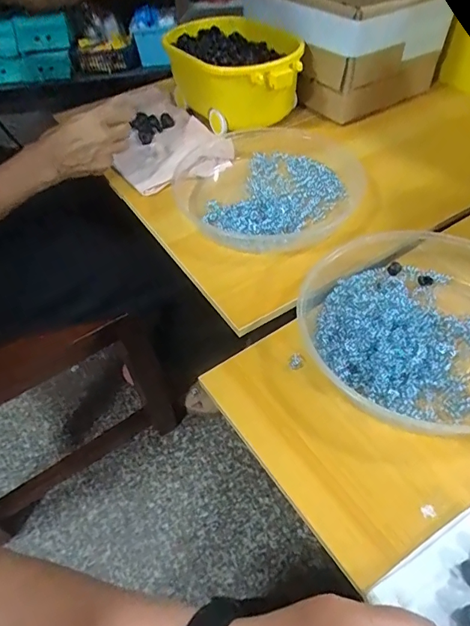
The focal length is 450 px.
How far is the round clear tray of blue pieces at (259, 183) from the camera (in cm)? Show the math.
Edge pixels: (174, 194), (366, 185)
True span ≈ 25.4 cm
Apparent span = sqrt((366 - 174)^2 + (194 - 185)^2) = 192 px
Depth = focal length * true span / apparent span = 450 * 25.4 / 192 = 59.5 cm
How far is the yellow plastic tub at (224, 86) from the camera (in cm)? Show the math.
Edge pixels: (162, 46), (305, 46)
True span ≈ 23.2 cm
Apparent span = 305 - 162 = 143 px
Depth = focal length * true span / apparent span = 450 * 23.2 / 143 = 73.0 cm
